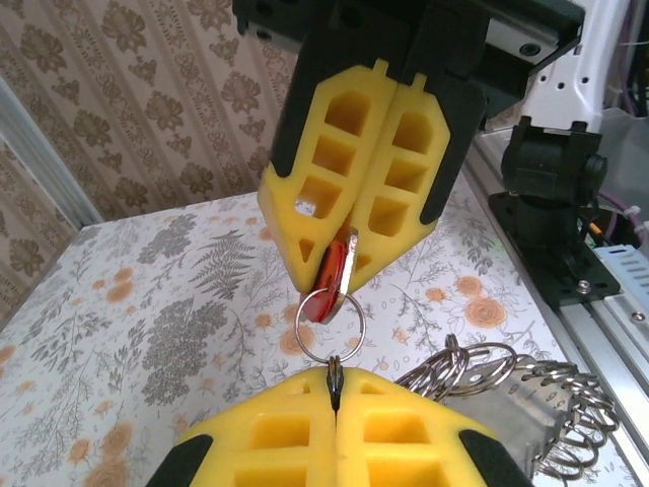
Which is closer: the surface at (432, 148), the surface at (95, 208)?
the surface at (432, 148)

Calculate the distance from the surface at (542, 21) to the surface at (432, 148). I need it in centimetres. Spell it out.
five centimetres

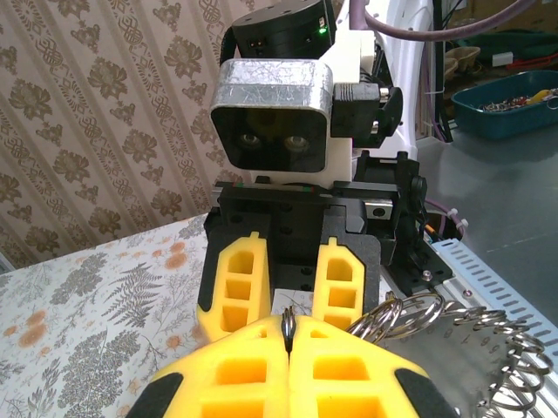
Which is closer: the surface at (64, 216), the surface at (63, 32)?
the surface at (63, 32)

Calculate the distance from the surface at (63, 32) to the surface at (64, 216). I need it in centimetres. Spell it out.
thirty-six centimetres

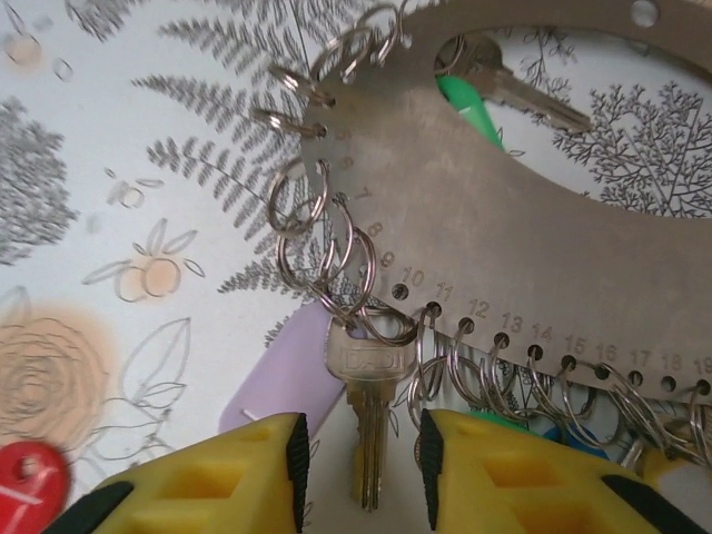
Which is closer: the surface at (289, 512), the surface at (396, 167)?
the surface at (289, 512)

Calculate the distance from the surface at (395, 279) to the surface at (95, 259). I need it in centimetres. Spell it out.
eight centimetres

